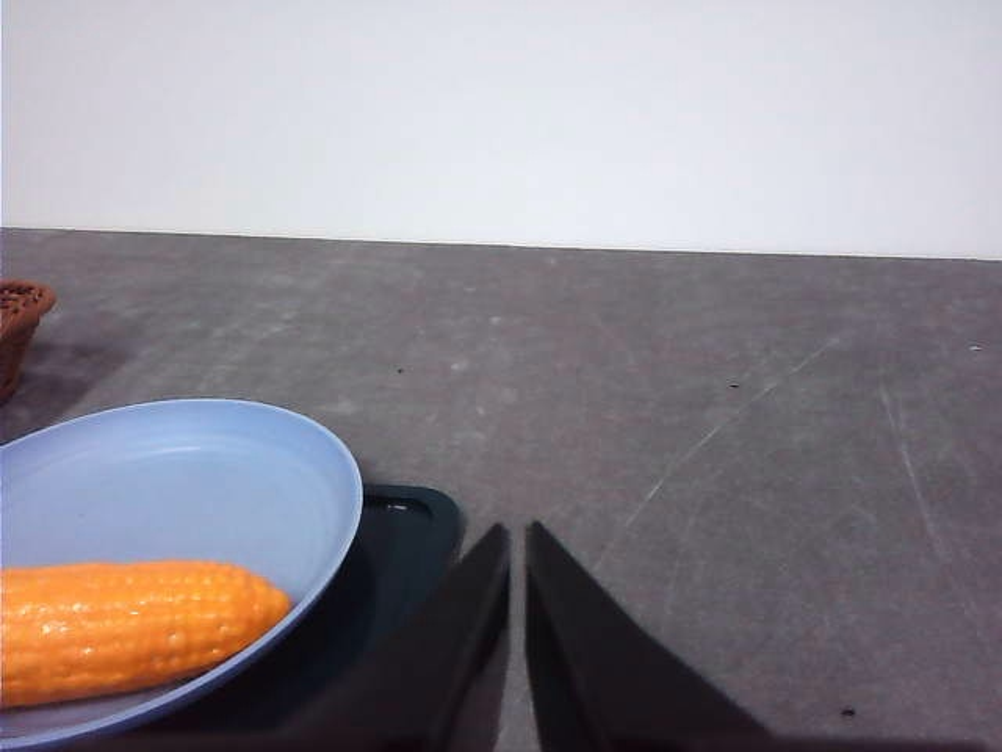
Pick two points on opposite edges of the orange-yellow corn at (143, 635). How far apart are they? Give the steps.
Physical span: about 4.2 cm
Endpoints: (138, 563), (147, 686)
Span in pixels = sqrt((147 - 138)^2 + (686 - 563)^2) = 123 px
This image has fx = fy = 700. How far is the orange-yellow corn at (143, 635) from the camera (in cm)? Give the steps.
Distance = focal length * physical span / span in pixels = 700 * 4.2 / 123 = 23.9 cm
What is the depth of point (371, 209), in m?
0.71
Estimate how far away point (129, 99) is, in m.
0.68
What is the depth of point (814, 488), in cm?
36.9
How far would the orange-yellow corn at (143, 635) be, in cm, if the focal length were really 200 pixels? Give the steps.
Distance = focal length * physical span / span in pixels = 200 * 4.2 / 123 = 6.8 cm
